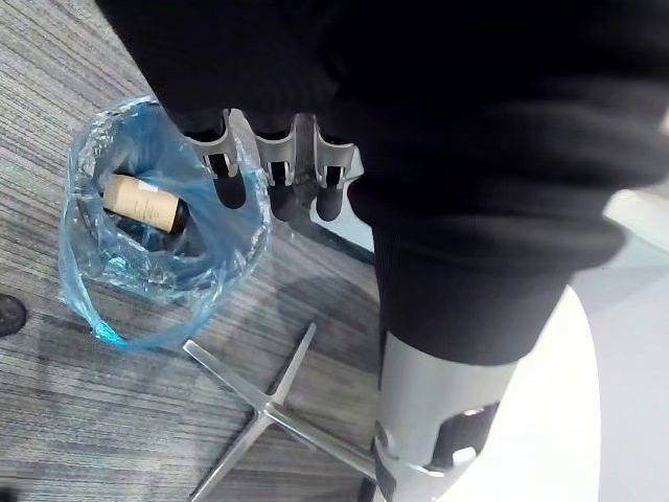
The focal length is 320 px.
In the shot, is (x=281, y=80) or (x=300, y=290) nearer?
(x=281, y=80)

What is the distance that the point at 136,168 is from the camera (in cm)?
48.6

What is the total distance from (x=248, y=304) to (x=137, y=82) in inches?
18.57

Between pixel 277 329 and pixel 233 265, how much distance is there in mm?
378

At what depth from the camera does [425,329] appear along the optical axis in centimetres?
6.3

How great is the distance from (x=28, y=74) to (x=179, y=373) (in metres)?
0.549

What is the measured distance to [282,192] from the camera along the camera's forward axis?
0.176 metres

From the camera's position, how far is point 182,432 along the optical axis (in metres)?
0.633

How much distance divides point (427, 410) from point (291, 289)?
747 mm

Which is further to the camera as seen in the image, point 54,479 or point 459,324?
point 54,479

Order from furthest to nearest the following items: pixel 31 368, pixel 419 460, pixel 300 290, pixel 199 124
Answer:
1. pixel 300 290
2. pixel 31 368
3. pixel 199 124
4. pixel 419 460

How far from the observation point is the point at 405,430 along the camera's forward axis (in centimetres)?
7.7

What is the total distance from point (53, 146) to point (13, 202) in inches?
4.03

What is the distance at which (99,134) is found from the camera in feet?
1.098

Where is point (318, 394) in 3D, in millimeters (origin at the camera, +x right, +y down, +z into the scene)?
(-71, 355, 848)

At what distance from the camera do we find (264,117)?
4.63 inches

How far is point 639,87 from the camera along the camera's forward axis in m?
0.041

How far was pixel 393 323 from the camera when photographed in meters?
0.066

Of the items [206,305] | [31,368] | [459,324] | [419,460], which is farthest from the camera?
[31,368]

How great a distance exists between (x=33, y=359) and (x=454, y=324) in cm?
66.7

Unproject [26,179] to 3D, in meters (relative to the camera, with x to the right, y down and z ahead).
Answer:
(-0.477, -0.123, 0.471)

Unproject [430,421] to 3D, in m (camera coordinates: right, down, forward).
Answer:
(0.019, 0.037, 0.073)

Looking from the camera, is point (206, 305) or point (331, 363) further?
point (331, 363)
